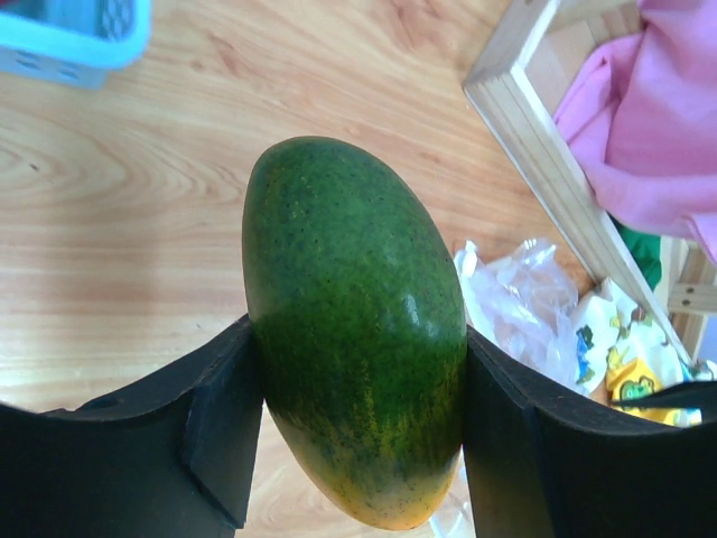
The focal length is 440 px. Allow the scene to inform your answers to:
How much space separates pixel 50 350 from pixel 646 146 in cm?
55.7

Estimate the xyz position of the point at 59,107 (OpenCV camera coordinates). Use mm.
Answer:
(-157, -85, 222)

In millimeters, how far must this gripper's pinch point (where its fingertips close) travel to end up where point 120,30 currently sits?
164

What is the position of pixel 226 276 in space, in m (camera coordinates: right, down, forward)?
(-0.088, 0.002, 0.278)

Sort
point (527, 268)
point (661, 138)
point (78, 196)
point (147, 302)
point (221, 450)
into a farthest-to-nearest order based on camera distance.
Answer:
point (661, 138), point (527, 268), point (147, 302), point (78, 196), point (221, 450)

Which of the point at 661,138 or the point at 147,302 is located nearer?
the point at 147,302

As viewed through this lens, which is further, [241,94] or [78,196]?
[241,94]

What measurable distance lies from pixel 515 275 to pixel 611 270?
8.04 inches

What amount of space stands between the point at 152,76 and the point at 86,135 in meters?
0.050

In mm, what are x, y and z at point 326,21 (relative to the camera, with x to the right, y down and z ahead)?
(-28, -180, 312)

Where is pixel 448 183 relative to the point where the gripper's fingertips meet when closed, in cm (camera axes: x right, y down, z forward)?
(7.6, -9.9, 24.4)

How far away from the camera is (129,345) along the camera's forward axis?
24.7 centimetres

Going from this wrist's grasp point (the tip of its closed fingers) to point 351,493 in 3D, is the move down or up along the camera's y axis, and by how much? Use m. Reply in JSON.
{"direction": "down", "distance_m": 0.038}

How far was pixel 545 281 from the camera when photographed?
1.343ft

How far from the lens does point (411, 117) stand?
0.364 meters

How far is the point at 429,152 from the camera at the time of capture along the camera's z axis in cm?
37.8

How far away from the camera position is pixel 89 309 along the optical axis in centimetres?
23.4

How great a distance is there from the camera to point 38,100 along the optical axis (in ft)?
0.712

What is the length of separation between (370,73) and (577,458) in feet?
1.084

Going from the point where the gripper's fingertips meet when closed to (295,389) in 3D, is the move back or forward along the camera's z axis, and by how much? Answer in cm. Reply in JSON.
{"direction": "back", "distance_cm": 4.3}

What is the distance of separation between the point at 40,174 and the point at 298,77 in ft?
0.548

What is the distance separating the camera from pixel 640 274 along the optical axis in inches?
20.44

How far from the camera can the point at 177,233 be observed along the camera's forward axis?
0.259 metres

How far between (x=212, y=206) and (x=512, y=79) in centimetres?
26.4

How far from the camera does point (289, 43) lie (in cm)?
29.6

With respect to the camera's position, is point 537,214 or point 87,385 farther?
point 537,214

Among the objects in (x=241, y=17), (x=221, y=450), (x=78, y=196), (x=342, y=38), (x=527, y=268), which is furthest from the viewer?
(x=527, y=268)
